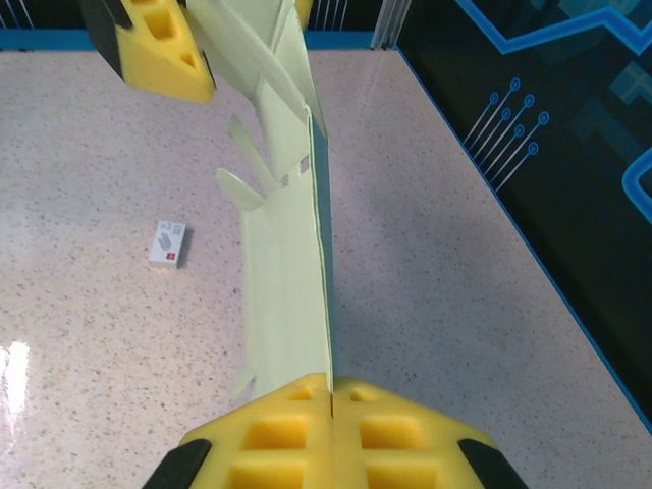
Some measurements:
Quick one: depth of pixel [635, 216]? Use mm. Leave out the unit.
460
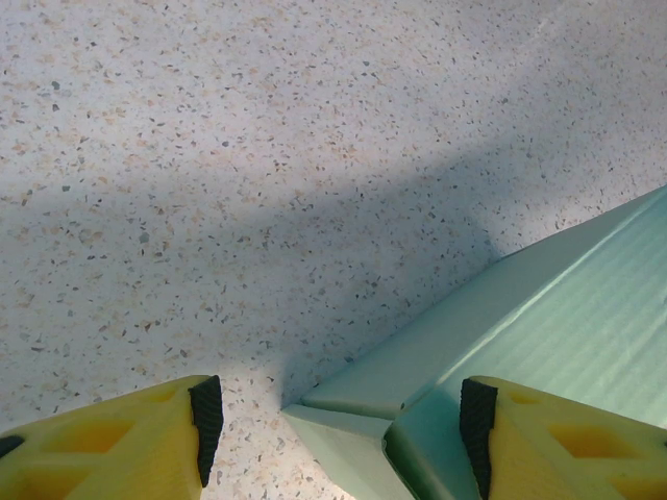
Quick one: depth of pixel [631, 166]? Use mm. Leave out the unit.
320
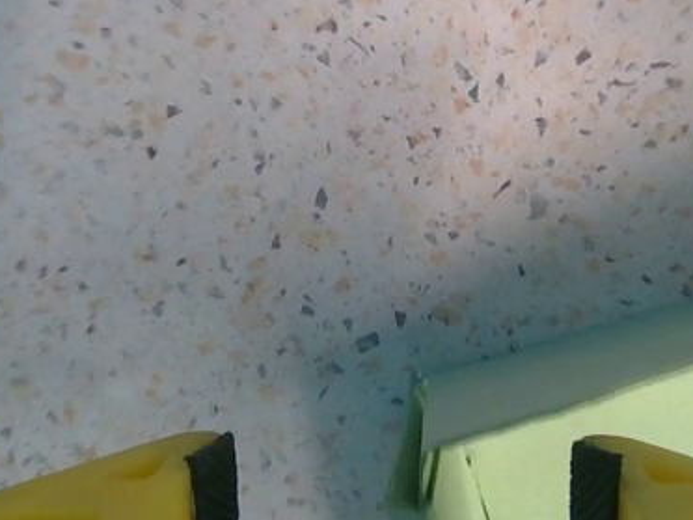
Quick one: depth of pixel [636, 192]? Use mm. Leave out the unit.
127
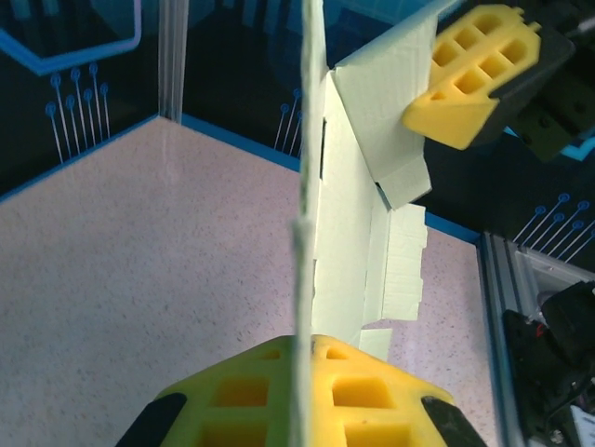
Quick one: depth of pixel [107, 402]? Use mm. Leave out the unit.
345
